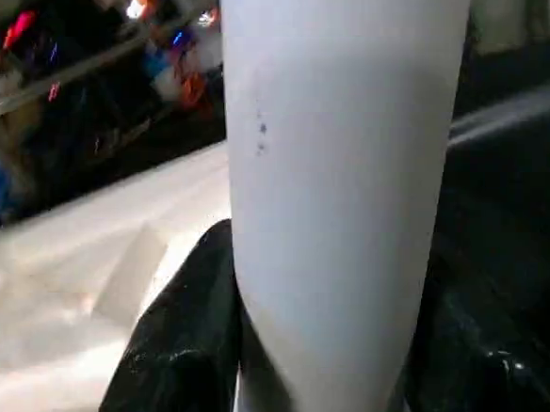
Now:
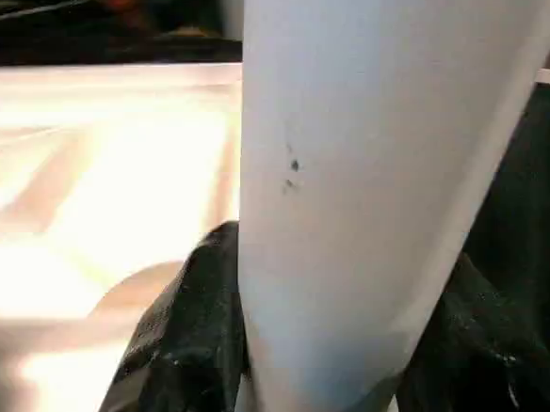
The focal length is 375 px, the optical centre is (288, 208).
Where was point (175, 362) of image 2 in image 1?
on the gripper
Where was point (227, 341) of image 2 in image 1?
on the gripper
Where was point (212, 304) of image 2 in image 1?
on the gripper
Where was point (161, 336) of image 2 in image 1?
on the gripper
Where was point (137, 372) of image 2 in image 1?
on the gripper
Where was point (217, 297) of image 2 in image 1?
on the gripper
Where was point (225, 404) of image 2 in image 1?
on the gripper
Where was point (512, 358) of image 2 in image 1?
on the gripper
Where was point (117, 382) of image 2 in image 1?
on the gripper
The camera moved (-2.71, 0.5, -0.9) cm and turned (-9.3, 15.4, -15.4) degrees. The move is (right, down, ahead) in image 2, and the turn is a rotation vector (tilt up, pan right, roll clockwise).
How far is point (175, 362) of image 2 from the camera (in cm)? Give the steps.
Same point in image 1: it moves with the camera, so can't triangulate
Depth by eye ≈ 5.8 cm
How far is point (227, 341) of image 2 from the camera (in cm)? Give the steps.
Same point in image 1: it moves with the camera, so can't triangulate
Depth by eye ≈ 6.7 cm
